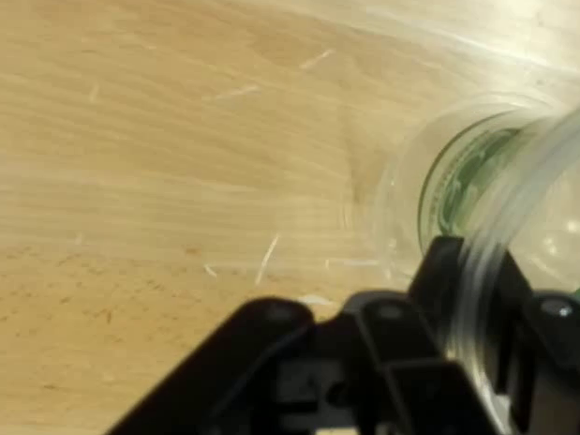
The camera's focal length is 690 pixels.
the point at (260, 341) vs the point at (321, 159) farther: the point at (321, 159)
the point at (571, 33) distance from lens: 37.0 centimeters
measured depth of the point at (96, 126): 33.7 centimeters
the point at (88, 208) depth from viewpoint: 33.7 centimeters
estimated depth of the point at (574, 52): 37.1 centimeters
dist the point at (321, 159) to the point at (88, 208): 11.5 centimeters
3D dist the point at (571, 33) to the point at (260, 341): 32.5 centimeters
